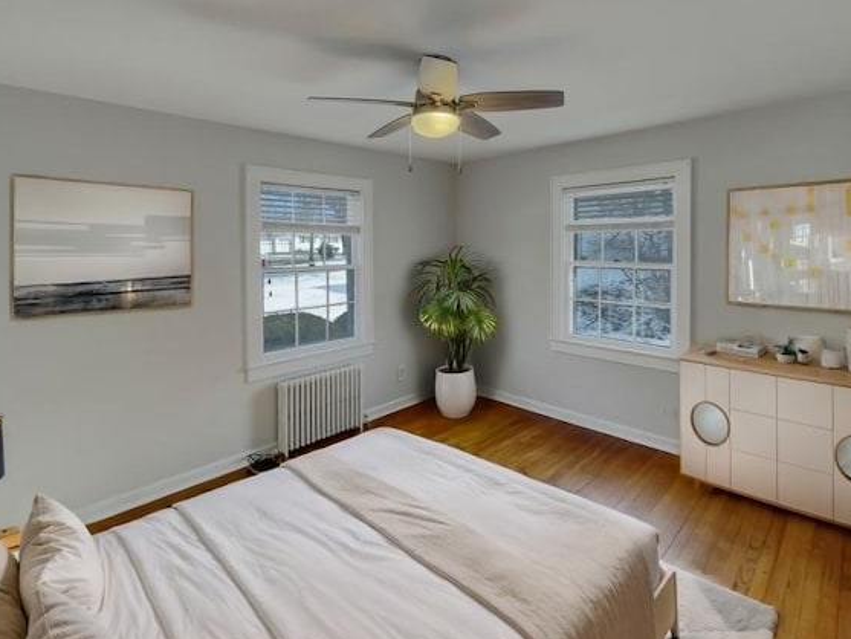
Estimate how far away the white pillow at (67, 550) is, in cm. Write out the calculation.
Endpoints: (39, 494), (39, 614)
Actual size ≈ 34.1 cm
Apparent size = 614 − 494 = 120 px
Focal length ≈ 500 px
Depth = focal length × actual size ÷ apparent size = 500 × 34.1 ÷ 120 = 142.1 cm
